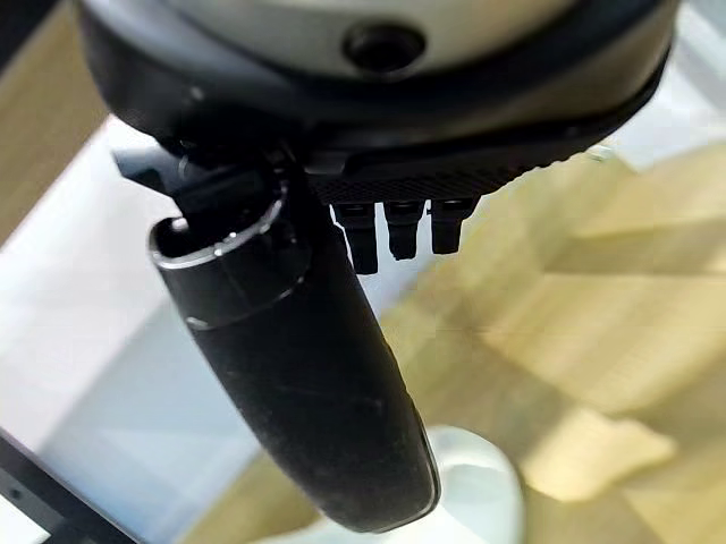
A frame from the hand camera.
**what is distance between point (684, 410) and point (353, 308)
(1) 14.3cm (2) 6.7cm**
(1)

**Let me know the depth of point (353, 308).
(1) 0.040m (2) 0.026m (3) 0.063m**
(3)

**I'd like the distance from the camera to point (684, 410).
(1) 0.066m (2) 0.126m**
(2)

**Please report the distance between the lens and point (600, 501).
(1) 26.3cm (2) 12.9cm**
(2)

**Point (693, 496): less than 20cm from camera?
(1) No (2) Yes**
(2)

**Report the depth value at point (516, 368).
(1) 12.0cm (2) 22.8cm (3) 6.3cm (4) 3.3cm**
(2)

